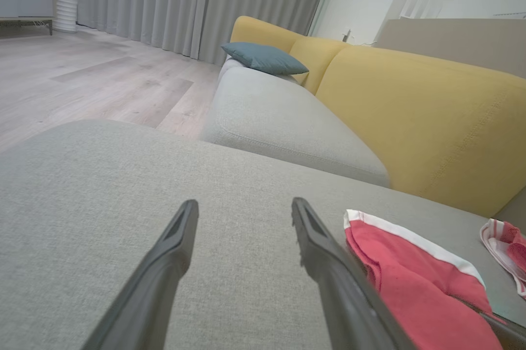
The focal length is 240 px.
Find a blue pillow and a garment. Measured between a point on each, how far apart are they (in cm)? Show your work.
Blue pillow: at (263, 58), depth: about 155.8 cm
Garment: at (408, 271), depth: about 20.3 cm
Difference in the image plane: about 91.4 cm
Depth difference = 155.8 - 20.3 = 135.5 cm
Straight-line distance = sqrt(difference in the image plane^2 + depth difference^2) = sqrt(91.4^2 + 135.5^2) = 163.4 cm
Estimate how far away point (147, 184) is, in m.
0.279
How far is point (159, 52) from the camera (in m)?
3.052
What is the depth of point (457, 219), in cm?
44.9
